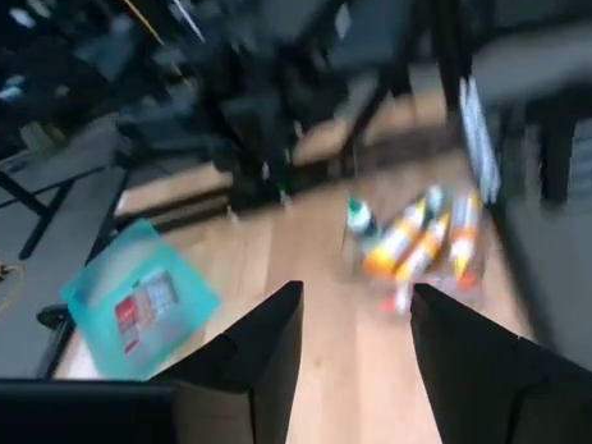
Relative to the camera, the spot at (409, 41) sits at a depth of 52.7 cm.
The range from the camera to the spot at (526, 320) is 44.3 cm.
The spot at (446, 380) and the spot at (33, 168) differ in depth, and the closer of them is the spot at (446, 380).
